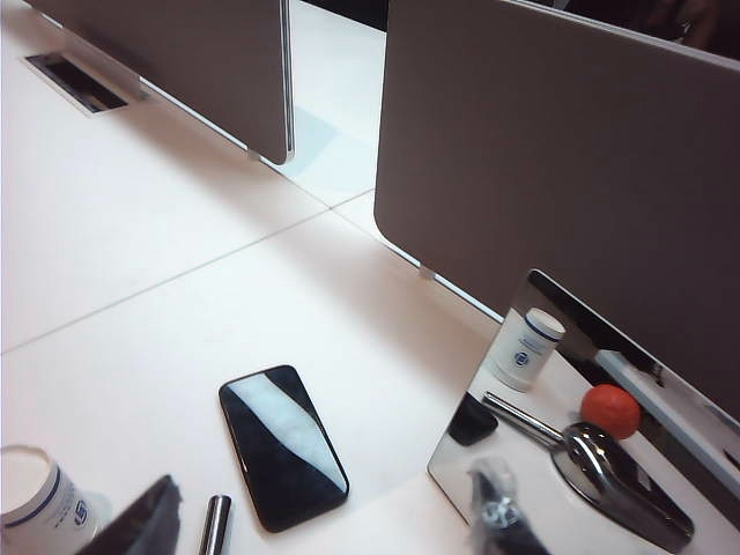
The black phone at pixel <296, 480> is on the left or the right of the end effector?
left

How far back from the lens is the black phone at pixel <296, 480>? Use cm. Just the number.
46.3

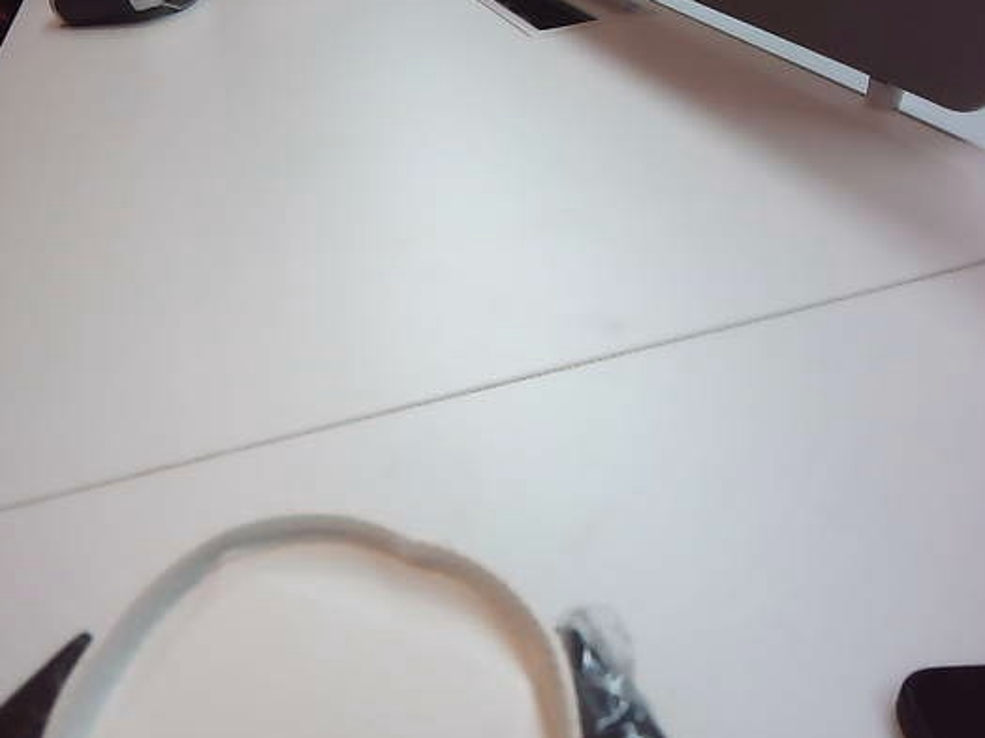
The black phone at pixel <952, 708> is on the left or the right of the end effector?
right

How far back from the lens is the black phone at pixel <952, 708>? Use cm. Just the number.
24.9

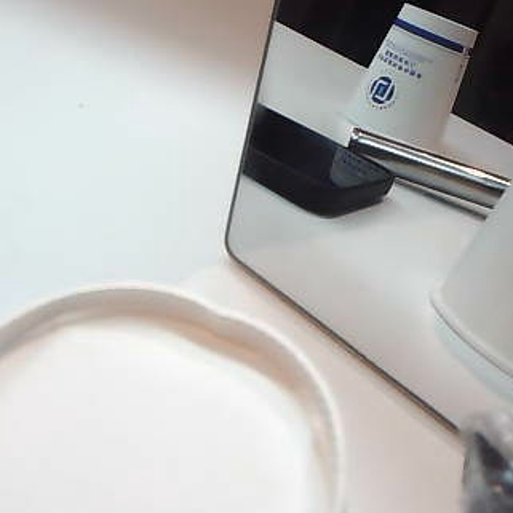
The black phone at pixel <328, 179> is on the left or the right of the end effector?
right

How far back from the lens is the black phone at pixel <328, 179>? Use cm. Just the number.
20.6

